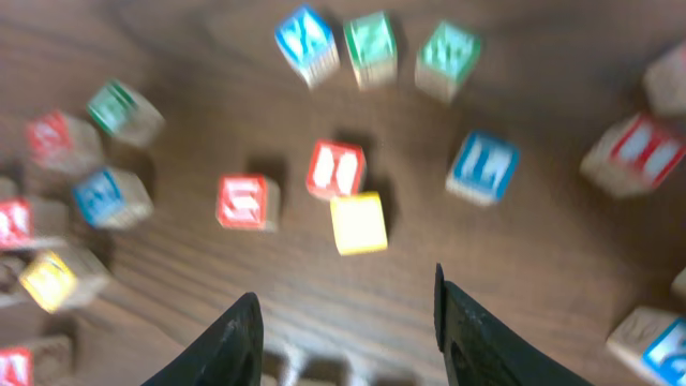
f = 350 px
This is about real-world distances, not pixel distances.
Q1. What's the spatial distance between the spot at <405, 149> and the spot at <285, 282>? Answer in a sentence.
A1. Going straight from the spot at <405, 149> to the spot at <285, 282> covers 4.9 in.

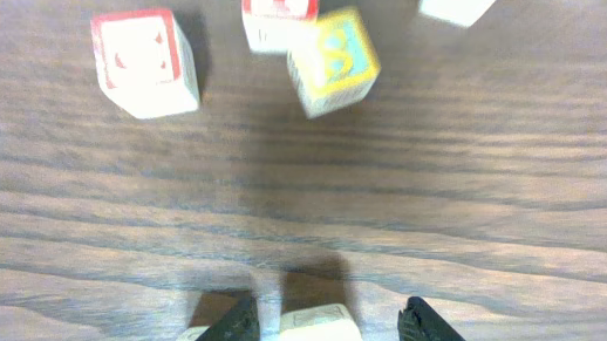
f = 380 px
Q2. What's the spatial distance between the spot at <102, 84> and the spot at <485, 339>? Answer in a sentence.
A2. Going straight from the spot at <102, 84> to the spot at <485, 339> covers 7.8 in.

